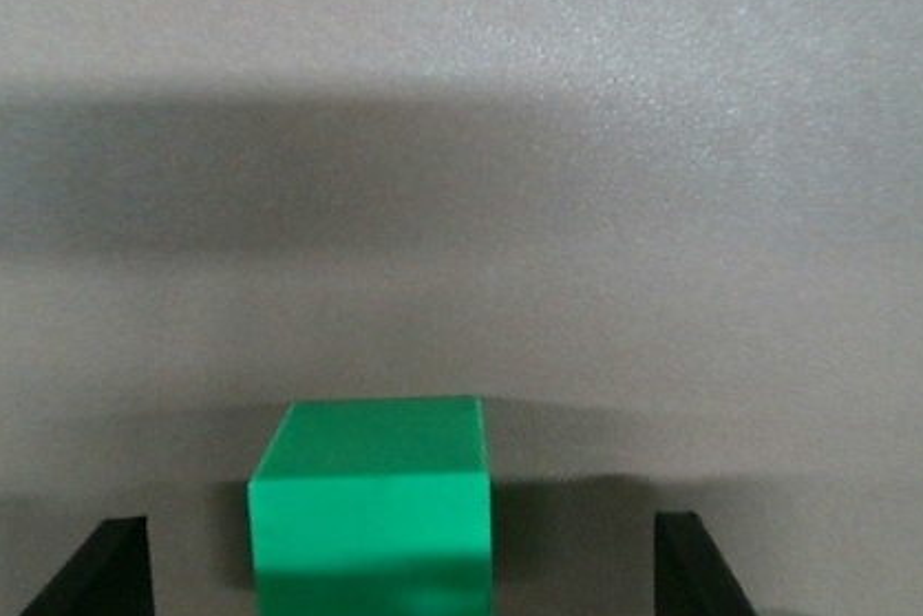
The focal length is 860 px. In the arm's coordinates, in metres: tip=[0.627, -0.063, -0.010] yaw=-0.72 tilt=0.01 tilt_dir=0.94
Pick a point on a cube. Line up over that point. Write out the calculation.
Cube: pixel (372, 568)
Going straight down, the gripper lands at: (404, 530)
Gap right in the image ≈ -0.001 m
Gap up in the image ≈ 0.014 m (as if seen from straight overhead; perspective puts the point's pixel below the landing spot)
Image right, in the arm's axes = (cos(yaw), sin(yaw)) = (cos(-0.72), sin(-0.72)) = (0.752, -0.659)
Image up, in the arm's axes = (-sin(yaw), cos(yaw)) = (0.659, 0.752)
Move = gap right * image right + gap up * image up = -0.001 * (0.752, -0.659) + 0.014 * (0.659, 0.752) = (0.008, 0.011) m
New position = tip + move = (0.627, -0.063) + (0.008, 0.011) = (0.635, -0.052) m
Length of the move = sqrt(0.008^2 + 0.011^2) = 0.014 m
Lined up already (within 0.02 m)? 0.014 < 0.02, so yes
